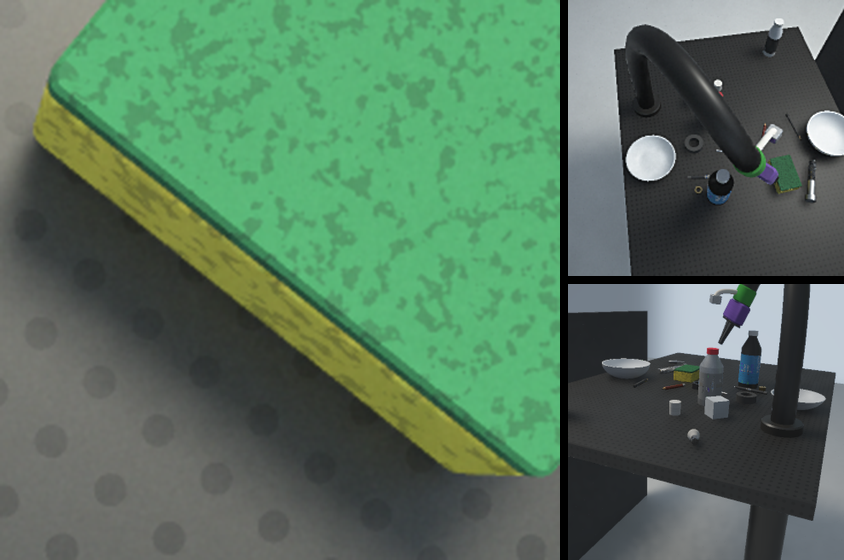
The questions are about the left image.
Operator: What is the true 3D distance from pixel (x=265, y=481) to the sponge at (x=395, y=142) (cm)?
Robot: 6.4 cm
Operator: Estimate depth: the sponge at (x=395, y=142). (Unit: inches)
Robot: 8.5 in
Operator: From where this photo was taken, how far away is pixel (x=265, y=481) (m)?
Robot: 0.242 m
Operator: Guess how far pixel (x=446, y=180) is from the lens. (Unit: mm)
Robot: 218 mm
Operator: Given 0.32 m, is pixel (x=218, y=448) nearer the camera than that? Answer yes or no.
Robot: yes
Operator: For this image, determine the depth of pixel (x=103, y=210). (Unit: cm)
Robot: 24.1 cm
